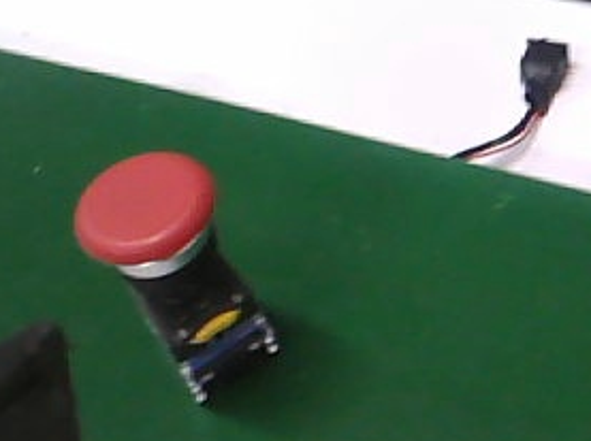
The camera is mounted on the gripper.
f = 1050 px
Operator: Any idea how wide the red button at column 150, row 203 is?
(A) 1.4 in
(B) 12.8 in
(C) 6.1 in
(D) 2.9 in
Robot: (A) 1.4 in
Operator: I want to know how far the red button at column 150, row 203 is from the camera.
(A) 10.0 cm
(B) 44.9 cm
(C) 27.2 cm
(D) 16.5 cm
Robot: (C) 27.2 cm
